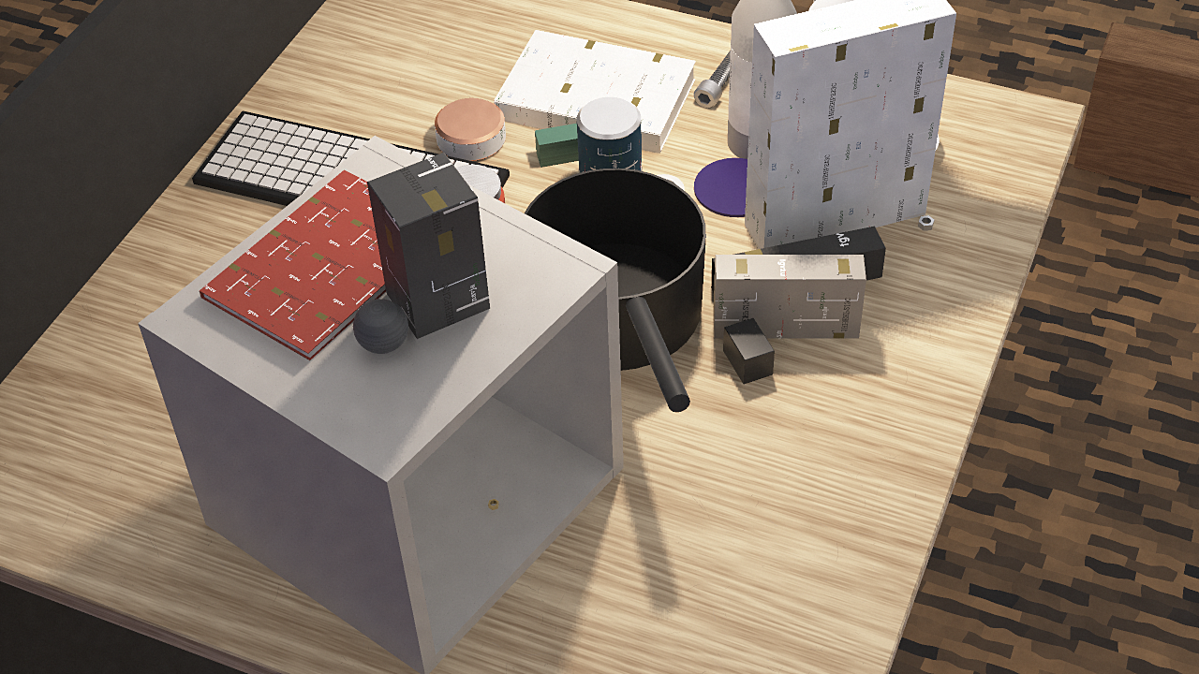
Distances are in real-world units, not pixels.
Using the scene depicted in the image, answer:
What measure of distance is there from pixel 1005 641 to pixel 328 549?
4.720 feet

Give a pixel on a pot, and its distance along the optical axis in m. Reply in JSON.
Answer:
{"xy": [645, 256], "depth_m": 1.953}

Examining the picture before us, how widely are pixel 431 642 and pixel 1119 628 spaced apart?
146.8 cm

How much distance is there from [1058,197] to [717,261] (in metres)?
1.695

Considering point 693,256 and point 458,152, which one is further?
point 458,152

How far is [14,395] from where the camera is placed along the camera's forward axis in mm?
1845

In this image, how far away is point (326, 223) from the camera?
1.565 m

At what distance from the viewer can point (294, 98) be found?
2.166 meters

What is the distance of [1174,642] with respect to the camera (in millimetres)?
2645

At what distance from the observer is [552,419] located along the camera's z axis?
68.94 inches

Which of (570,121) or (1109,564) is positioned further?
(1109,564)

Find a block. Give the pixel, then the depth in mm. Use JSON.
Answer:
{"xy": [556, 145], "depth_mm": 2046}

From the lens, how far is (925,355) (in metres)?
1.846

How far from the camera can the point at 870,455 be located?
1.756m

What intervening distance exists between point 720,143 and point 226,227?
60.1cm

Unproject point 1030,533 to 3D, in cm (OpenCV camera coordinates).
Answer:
(70.3, 32.0, 279.1)

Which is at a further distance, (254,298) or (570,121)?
(570,121)

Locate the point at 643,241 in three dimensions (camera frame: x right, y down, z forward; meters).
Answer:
(0.051, -0.109, 1.958)

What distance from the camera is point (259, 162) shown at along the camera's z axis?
81.28 inches
